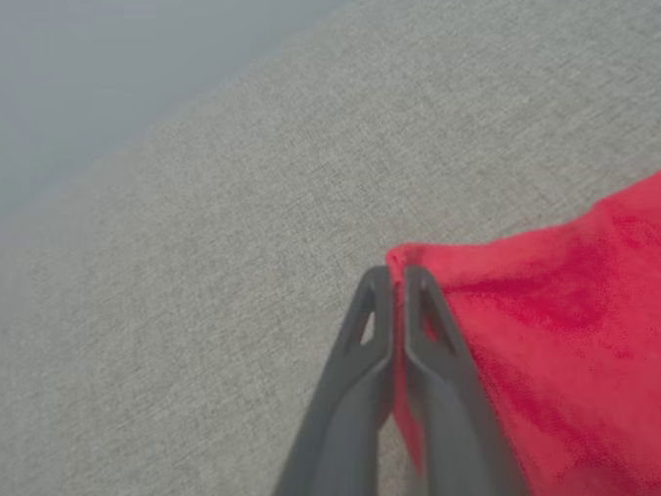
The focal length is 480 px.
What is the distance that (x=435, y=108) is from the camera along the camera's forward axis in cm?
17.2

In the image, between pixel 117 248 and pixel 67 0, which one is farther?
pixel 67 0

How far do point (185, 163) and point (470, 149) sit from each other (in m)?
0.134

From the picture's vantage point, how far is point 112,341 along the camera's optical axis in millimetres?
180

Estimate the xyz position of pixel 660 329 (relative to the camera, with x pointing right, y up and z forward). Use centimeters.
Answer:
(7.5, -1.9, 10.0)

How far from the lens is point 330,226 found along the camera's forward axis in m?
0.163

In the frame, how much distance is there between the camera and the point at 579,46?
15.6 cm

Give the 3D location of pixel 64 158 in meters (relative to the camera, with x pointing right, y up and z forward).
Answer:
(-0.271, 0.092, 0.540)

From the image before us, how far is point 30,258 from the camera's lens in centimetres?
24.2

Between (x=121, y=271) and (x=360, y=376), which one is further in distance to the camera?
(x=121, y=271)

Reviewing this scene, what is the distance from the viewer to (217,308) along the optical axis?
0.542 ft

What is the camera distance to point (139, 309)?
18.3cm

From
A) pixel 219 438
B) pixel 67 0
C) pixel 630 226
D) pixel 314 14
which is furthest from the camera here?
pixel 314 14

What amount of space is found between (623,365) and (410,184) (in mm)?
84

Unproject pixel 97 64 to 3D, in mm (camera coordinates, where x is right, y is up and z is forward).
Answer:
(-217, 173, 488)

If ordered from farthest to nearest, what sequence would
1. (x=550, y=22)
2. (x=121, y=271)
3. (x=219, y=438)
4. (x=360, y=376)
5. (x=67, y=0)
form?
(x=67, y=0)
(x=121, y=271)
(x=550, y=22)
(x=219, y=438)
(x=360, y=376)

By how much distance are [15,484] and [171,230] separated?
0.096 meters

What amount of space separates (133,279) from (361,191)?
0.094 m

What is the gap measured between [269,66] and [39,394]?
179 millimetres

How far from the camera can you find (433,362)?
7.7 cm

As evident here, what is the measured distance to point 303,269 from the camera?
0.158m

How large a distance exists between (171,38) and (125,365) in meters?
0.414

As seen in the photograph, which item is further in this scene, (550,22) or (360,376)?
(550,22)
